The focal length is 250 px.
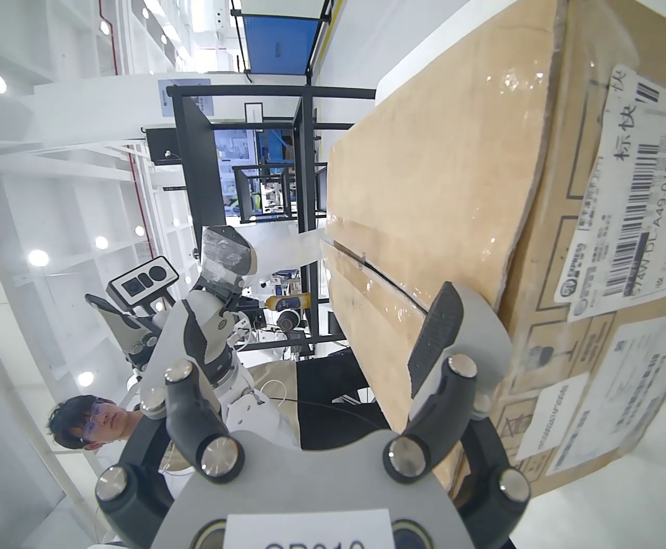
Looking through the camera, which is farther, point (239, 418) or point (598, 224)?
point (239, 418)

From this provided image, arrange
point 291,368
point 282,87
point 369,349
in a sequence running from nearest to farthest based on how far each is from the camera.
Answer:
point 369,349
point 282,87
point 291,368

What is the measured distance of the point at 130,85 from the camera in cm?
286.8

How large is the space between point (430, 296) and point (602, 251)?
0.066m

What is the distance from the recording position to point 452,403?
6.7 centimetres

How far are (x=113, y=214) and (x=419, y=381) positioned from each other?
17.981 ft

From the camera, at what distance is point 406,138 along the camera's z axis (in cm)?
13.7

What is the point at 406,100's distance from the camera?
0.134m

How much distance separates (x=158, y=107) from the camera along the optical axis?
3028 mm

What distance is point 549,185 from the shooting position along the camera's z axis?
0.071 meters

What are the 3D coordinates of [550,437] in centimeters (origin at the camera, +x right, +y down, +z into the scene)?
(11.2, 8.3, 11.8)

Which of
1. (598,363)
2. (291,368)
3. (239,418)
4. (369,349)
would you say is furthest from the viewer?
(291,368)

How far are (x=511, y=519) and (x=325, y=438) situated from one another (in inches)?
33.21

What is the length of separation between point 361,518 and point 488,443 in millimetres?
47

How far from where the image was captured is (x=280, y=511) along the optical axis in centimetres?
4.7

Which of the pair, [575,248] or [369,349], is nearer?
[575,248]

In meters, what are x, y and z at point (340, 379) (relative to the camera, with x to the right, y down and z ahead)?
(0.041, 0.372, 0.867)

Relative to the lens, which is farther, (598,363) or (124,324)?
(124,324)

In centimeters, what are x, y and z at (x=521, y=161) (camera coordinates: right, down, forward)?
(6.0, -3.4, 7.5)

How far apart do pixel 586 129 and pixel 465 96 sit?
44 mm

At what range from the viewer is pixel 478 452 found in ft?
0.228

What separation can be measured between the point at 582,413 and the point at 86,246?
17.113ft

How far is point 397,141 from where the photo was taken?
0.145 m
